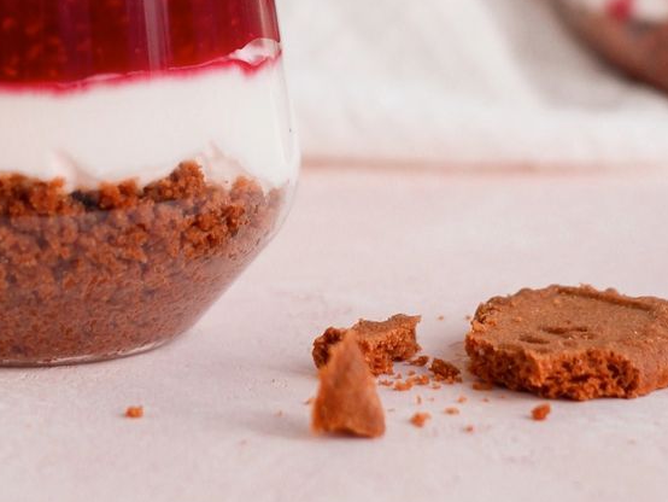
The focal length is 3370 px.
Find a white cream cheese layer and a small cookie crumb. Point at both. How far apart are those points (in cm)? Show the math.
White cream cheese layer: pixel (27, 126), depth ≈ 49.8 cm
Small cookie crumb: pixel (375, 342), depth ≈ 52.7 cm
Gap across the image ≈ 6.3 cm
Depth gap = 52.7 - 49.8 = 2.9 cm
Total distance = sqrt(gap across the image^2 + depth gap^2) = sqrt(6.3^2 + 2.9^2) = 6.9 cm
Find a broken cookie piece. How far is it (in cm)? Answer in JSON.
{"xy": [591, 343], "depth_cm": 52.2}
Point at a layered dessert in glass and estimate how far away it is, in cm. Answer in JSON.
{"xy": [21, 22], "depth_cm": 49.7}
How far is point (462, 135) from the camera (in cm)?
65.1
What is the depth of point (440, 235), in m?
0.607
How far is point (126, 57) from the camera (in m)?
0.501
